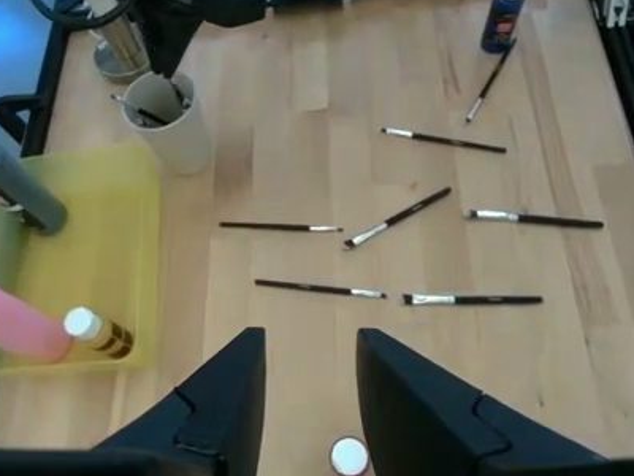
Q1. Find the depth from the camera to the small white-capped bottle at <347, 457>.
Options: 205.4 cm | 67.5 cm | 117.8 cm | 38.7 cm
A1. 38.7 cm

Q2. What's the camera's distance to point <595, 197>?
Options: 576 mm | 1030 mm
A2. 576 mm

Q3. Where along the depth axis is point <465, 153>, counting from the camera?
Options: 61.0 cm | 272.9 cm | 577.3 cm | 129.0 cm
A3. 61.0 cm

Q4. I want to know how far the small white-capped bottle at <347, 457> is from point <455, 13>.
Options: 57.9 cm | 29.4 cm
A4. 57.9 cm

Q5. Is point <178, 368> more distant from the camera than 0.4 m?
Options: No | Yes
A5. Yes

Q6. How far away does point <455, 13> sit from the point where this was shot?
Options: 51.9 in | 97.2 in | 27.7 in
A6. 27.7 in

